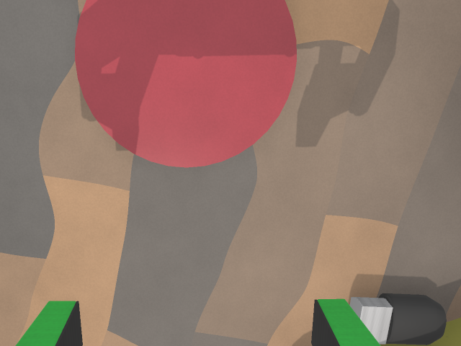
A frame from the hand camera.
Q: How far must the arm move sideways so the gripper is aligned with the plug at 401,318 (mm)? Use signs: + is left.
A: -94
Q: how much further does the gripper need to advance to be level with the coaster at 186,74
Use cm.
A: 7.6
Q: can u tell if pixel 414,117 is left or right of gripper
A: right
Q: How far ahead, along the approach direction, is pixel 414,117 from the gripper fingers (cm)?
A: 8.1
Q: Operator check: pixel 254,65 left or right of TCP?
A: right
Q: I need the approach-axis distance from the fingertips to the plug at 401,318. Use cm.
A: 6.2
